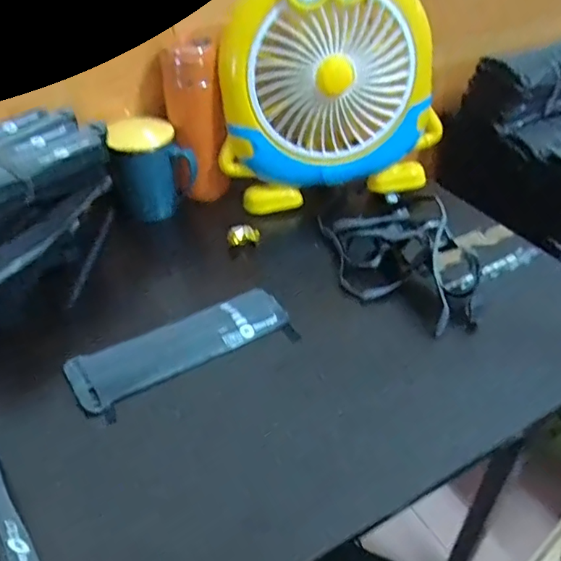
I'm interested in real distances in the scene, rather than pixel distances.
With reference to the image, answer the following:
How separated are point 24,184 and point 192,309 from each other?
0.22 m

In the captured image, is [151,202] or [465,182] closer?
[151,202]

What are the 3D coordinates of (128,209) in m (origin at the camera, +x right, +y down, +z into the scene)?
(-0.184, -0.086, 0.658)

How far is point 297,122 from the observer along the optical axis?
60.5 centimetres

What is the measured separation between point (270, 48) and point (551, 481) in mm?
960

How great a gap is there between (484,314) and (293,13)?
0.36 m

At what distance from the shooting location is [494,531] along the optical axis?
1115mm

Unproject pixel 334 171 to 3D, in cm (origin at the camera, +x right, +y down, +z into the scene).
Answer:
(6.3, -12.8, 63.5)

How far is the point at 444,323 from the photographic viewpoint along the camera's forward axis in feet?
1.70

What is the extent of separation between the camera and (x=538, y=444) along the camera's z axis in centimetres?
104.8

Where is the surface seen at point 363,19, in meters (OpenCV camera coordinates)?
(0.086, -0.268, 0.557)

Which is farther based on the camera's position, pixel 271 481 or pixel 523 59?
pixel 523 59

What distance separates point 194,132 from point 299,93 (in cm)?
13.1

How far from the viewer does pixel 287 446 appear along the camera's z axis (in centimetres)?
52.5

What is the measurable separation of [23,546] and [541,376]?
44.9 cm

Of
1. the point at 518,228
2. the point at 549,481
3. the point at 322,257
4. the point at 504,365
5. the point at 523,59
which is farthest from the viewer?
the point at 549,481

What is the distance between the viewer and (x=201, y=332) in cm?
52.1

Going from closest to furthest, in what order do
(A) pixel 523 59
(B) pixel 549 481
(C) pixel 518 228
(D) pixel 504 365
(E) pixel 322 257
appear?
1. (D) pixel 504 365
2. (E) pixel 322 257
3. (A) pixel 523 59
4. (C) pixel 518 228
5. (B) pixel 549 481

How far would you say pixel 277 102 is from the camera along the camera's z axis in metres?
0.60

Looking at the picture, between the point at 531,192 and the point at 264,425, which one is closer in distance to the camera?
the point at 264,425

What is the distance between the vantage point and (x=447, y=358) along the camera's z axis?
530mm

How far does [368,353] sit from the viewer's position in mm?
534

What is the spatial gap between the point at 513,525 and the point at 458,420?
743 mm
